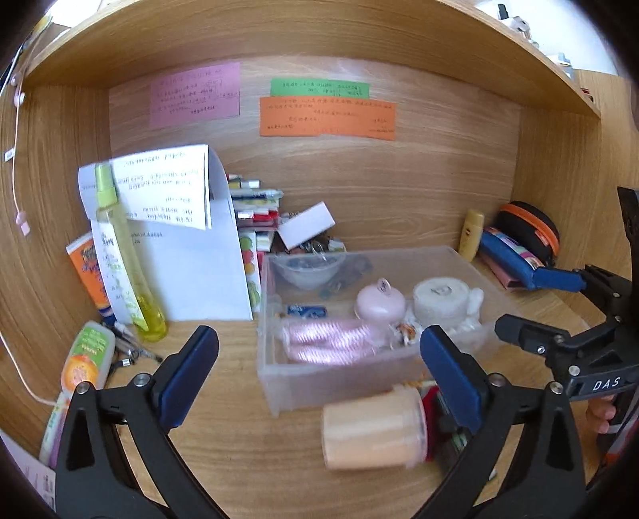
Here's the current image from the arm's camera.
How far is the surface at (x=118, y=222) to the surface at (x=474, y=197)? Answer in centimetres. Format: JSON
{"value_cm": 57.0}

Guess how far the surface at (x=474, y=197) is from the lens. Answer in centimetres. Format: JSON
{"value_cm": 41.5}

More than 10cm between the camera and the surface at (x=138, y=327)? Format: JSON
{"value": true}

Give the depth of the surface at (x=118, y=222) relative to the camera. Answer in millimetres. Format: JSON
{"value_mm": 186}

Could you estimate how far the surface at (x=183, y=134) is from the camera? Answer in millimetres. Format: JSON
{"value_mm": 289}

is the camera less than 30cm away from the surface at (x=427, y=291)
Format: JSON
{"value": true}

